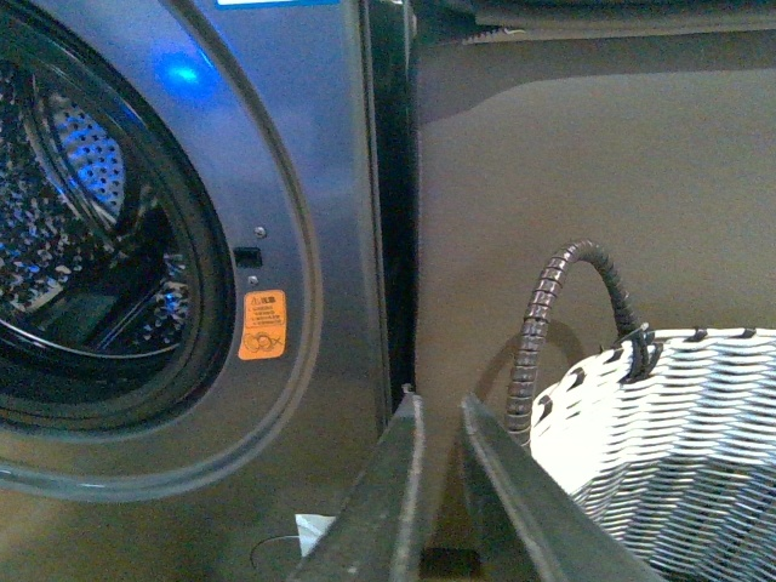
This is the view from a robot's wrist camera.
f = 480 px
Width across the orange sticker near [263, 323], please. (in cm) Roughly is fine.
around 3 cm
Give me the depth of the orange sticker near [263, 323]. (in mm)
around 354 mm
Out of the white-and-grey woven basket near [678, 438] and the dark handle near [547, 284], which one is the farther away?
the white-and-grey woven basket
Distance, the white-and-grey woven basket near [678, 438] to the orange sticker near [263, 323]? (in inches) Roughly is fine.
around 12 in
